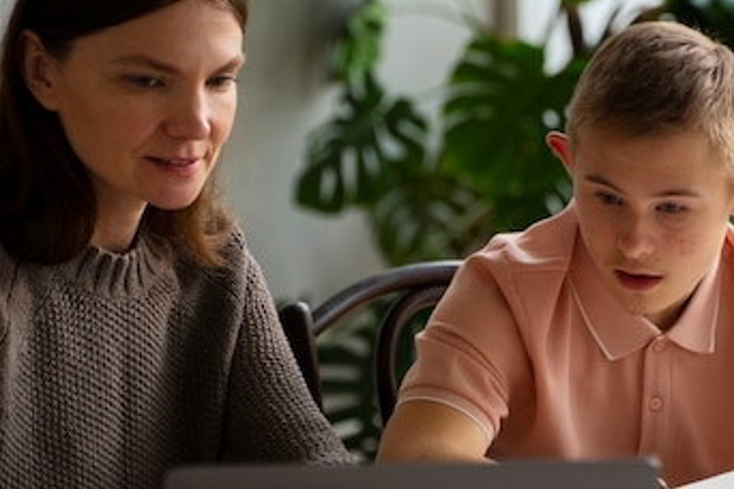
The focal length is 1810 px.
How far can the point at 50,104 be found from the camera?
1525mm

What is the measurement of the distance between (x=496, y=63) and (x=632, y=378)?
167 centimetres

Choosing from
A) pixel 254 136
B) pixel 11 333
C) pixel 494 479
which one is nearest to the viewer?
pixel 494 479

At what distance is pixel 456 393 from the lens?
153 cm

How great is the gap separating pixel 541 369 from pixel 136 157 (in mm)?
399

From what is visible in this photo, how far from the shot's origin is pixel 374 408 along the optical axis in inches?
122

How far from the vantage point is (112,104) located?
147cm

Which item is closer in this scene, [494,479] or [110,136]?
[494,479]

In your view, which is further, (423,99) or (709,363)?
(423,99)

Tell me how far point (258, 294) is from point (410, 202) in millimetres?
1940

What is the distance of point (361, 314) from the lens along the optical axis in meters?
3.53

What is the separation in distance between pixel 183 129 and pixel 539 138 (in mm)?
1760

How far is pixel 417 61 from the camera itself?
366 centimetres

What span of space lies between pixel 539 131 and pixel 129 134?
178 cm

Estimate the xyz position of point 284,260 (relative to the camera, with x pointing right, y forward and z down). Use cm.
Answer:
(-16, 345, 3)

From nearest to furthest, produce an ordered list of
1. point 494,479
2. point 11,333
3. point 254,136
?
point 494,479 → point 11,333 → point 254,136

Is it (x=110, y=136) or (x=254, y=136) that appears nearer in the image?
(x=110, y=136)

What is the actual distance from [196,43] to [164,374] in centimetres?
30

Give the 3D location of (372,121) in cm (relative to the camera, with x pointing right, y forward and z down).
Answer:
(1, 342, -23)

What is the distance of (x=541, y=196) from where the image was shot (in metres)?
3.15

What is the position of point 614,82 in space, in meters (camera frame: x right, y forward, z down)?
(0.21, 1.53, -0.14)

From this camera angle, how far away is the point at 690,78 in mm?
1531

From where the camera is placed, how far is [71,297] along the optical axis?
1.51 metres
